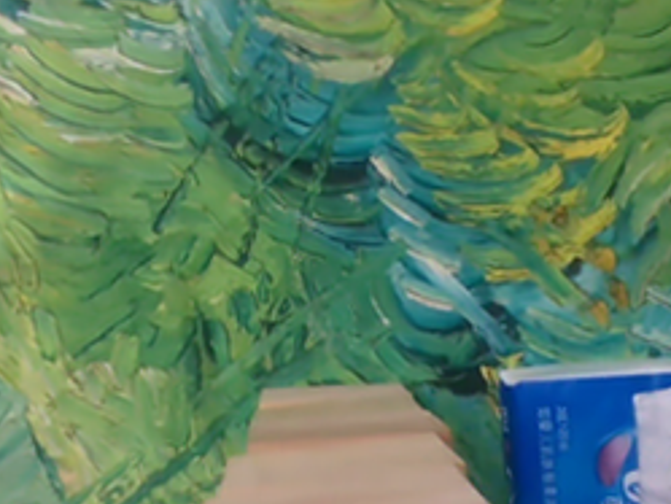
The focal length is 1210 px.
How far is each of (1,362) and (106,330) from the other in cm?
4.6

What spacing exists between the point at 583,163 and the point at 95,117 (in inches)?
8.41

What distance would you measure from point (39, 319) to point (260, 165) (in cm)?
11.5

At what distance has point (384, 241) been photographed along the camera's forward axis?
1.744 ft

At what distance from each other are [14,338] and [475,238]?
20.3cm

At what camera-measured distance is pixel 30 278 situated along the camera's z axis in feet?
1.718

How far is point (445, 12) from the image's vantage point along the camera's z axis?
0.535m

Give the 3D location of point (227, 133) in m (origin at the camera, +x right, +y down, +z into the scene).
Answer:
(-0.047, -0.051, 0.530)

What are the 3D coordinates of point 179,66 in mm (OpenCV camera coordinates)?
(-68, -80, 529)

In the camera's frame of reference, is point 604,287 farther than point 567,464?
Yes

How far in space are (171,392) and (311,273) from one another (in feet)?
0.259

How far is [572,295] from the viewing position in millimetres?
533

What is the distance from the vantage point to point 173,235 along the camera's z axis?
0.528 metres

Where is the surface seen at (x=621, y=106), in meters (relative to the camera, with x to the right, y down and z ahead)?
(0.127, -0.065, 0.537)

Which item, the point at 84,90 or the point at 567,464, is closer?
the point at 567,464

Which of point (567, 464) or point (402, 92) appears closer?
point (567, 464)

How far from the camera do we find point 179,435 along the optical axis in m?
0.526

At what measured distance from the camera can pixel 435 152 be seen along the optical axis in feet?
1.750

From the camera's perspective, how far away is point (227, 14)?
1.742ft

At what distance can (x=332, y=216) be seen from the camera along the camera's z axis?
0.531 metres

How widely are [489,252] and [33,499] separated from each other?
0.223 meters
